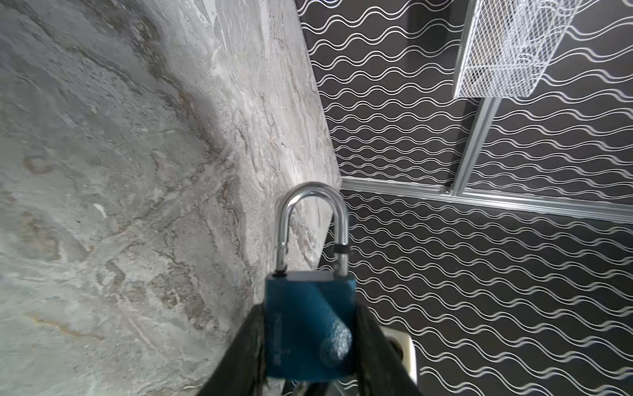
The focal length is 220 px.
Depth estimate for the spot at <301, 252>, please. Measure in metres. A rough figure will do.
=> Roughly 0.59 m.
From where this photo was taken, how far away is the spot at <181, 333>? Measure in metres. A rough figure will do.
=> Roughly 0.28 m.
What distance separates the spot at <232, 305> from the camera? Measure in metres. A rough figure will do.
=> Roughly 0.36 m.
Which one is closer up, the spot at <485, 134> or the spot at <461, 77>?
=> The spot at <461, 77>.
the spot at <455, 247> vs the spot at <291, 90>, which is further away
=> The spot at <455, 247>.
